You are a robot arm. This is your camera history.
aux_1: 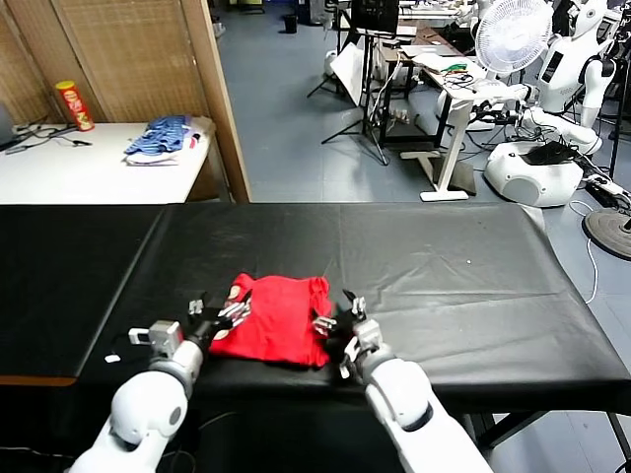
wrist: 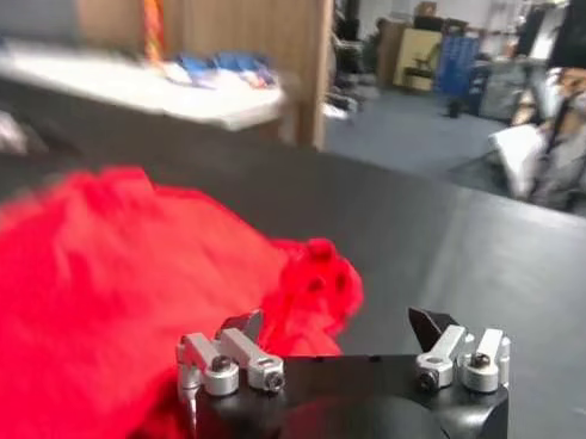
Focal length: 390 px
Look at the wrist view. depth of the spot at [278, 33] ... 144.6 centimeters
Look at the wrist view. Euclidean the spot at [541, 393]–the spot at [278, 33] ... 145.8 centimeters
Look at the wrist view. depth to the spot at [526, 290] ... 33.2 centimeters
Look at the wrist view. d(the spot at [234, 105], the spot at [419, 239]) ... 73.7 centimeters
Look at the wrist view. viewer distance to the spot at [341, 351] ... 27.4 centimeters
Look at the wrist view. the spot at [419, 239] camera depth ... 41.9 centimeters
